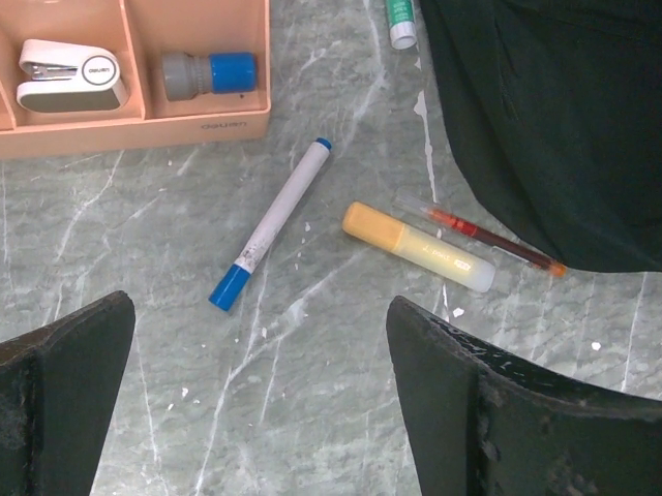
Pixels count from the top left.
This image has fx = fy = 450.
Query: In a left-to-right scan of the image, is the white stapler met after or before the midpoint?
Result: before
Query: Assuming the lens faces north, is the blue cap at [207, 72] east or west of the white stapler?
Result: east
Query: When packing items in order from the camera's right side to its left side, would the gripper be packed after the blue cap at [207, 72]?
Result: no
